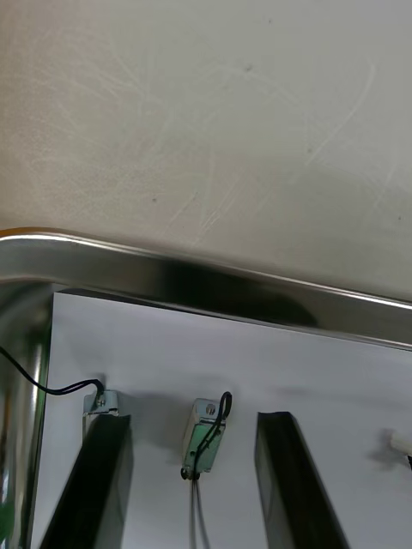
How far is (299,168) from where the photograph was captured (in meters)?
0.102

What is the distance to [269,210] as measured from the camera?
4.11 inches

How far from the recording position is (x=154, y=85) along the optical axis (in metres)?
0.095

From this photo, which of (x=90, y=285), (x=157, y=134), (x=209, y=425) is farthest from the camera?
(x=209, y=425)

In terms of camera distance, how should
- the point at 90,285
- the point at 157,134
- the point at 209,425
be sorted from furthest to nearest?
the point at 209,425 → the point at 157,134 → the point at 90,285

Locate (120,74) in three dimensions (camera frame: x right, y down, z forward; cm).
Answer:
(-2.2, -5.4, 9.4)

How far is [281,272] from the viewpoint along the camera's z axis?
4.31 inches

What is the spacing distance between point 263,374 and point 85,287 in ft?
0.234

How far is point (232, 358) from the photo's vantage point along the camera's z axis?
115 mm

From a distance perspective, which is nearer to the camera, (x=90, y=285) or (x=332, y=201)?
(x=90, y=285)

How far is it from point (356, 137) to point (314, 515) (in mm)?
98

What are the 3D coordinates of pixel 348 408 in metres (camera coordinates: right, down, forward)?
(0.055, 0.052, 0.123)

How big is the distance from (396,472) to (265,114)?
0.143 m

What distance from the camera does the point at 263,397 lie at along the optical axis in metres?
0.120

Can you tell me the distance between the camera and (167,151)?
0.099m

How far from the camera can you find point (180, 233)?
0.345 ft

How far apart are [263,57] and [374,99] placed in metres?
0.035

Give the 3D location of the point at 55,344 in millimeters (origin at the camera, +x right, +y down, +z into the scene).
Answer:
(-47, 26, 110)

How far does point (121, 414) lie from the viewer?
0.387ft

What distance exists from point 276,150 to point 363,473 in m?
0.127

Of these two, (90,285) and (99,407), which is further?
(99,407)

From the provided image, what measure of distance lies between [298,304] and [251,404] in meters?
0.057

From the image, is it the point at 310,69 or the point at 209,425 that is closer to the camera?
the point at 310,69
